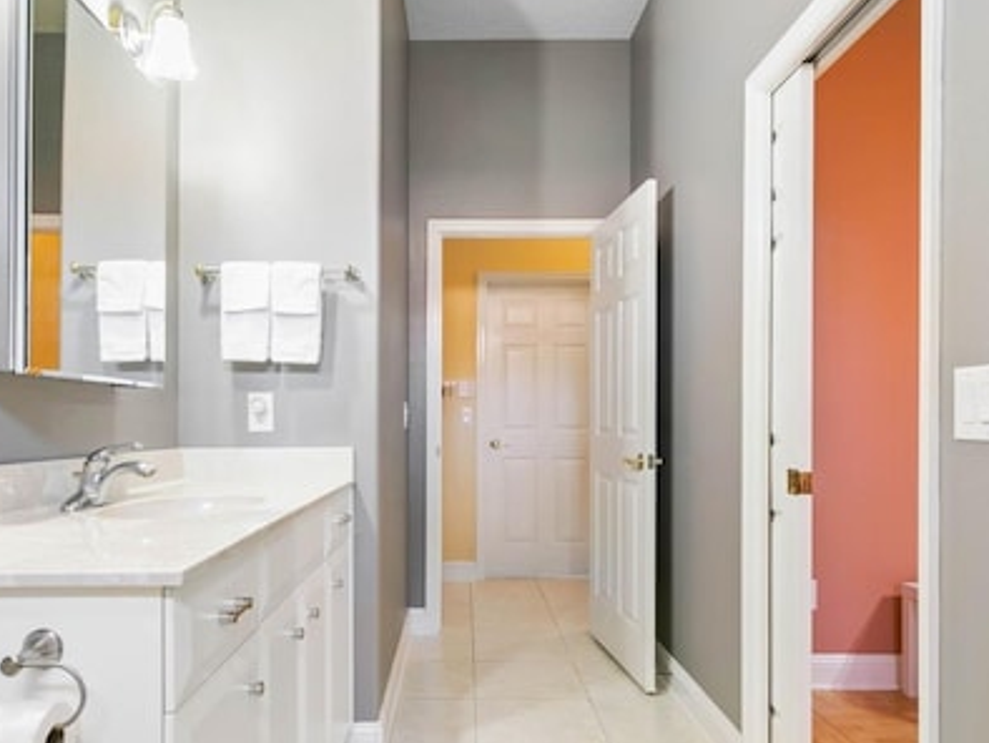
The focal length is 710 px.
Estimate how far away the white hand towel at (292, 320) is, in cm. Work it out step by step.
Edge pixels: (296, 261), (295, 366)
True size ≈ 30.9 cm
Size in the image = √((296 - 295)² + (366 - 261)²) = 105 px
Distance = focal length × true size / size in the image = 710 × 30.9 / 105 = 208.9 cm
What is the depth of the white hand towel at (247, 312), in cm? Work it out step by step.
Edge pixels: (244, 261), (244, 363)
True size ≈ 30.1 cm
Size in the image = 363 - 261 = 102 px
Distance = focal length × true size / size in the image = 710 × 30.1 / 102 = 209.5 cm
